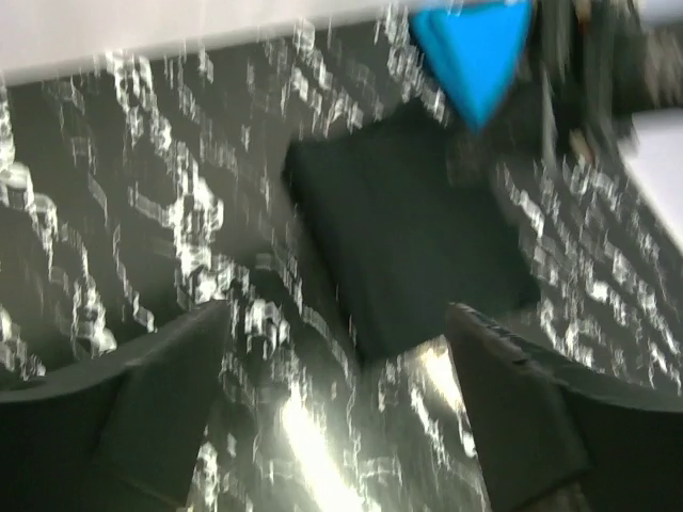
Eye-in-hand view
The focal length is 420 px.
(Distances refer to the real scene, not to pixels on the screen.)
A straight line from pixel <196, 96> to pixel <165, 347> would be 42.4 cm long.
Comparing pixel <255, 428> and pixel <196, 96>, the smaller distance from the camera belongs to pixel <255, 428>.
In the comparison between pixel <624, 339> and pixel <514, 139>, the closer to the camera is pixel <514, 139>.
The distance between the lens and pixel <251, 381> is 37.8 cm.
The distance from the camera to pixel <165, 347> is 9.8 cm.
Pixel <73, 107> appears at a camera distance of 41.2 cm.
